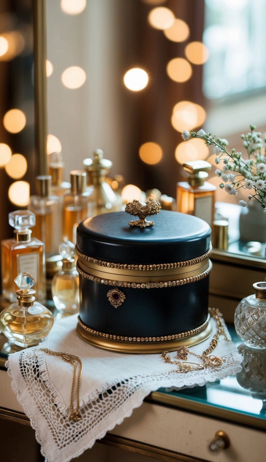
Depth of the antique jewelry box at column 143, row 281 from the viewer? Use cm. Answer in a sentence. From the viewpoint of this photo, the antique jewelry box at column 143, row 281 is 98.0 centimetres away.
Sanity check: how long is the perfume bottle at column 46, row 215 really? Use cm. Answer in a sentence. In real life, the perfume bottle at column 46, row 215 is about 11.8 centimetres long.
The jewelry box lid, length end to end? Use cm. Answer in a sentence. Lengthwise, the jewelry box lid comes in at around 16.0 centimetres.
Range to the jewelry box lid? Use cm. Answer in a sentence. The estimated depth of the jewelry box lid from the camera is 97.1 centimetres.
Does the antique jewelry box at column 143, row 281 measure less than 20 centimetres from side to side? (yes/no) Yes.
